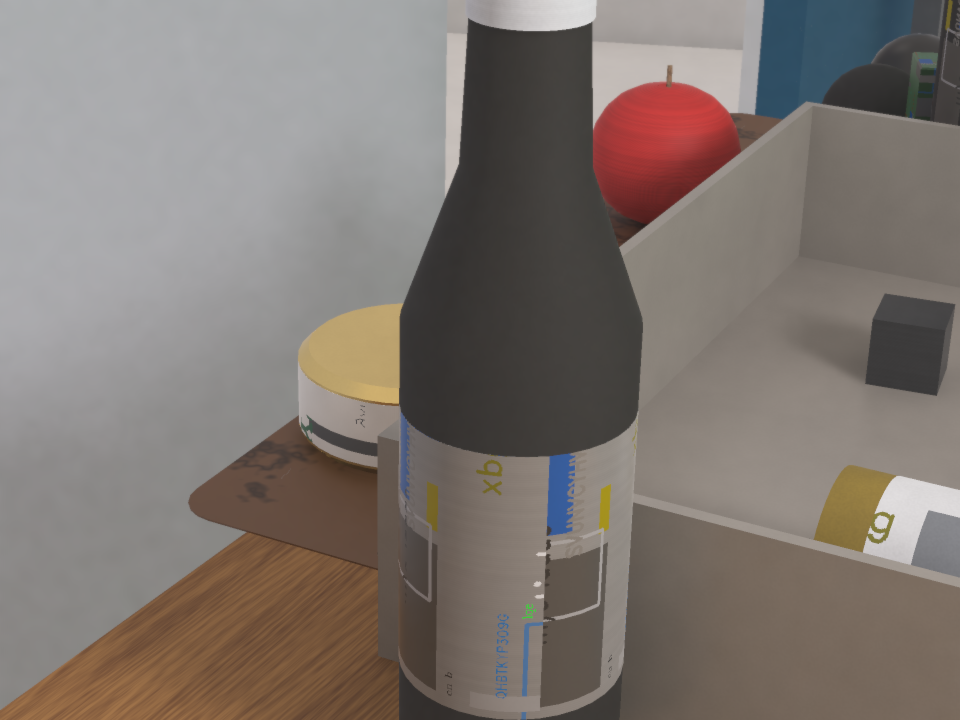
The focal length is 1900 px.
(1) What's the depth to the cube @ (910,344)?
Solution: around 741 millimeters
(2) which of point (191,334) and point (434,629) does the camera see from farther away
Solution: point (191,334)
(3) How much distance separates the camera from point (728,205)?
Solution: around 772 millimeters
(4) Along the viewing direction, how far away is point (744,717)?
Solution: around 522 millimeters
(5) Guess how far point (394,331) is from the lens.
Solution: around 713 millimeters
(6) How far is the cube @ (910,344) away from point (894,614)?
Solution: around 269 millimeters
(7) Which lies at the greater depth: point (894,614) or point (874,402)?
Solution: point (874,402)
